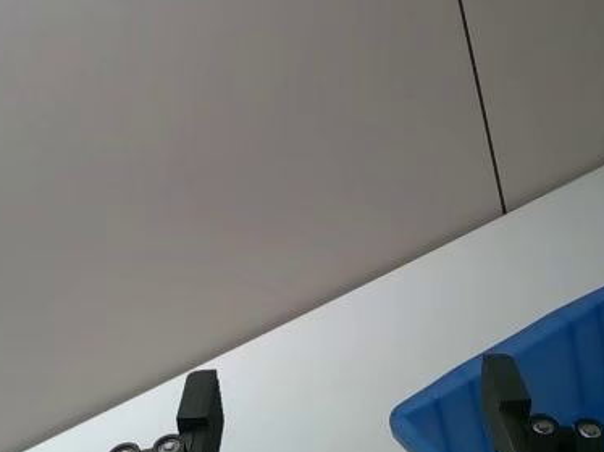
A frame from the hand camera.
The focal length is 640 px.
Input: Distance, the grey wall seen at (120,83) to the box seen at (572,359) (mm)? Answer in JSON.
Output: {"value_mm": 379}
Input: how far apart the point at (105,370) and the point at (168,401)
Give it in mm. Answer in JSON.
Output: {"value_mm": 63}
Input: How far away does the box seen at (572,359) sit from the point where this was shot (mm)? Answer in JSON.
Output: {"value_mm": 380}
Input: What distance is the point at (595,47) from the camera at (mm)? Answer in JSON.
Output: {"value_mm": 657}
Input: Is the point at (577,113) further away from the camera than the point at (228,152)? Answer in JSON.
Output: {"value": true}
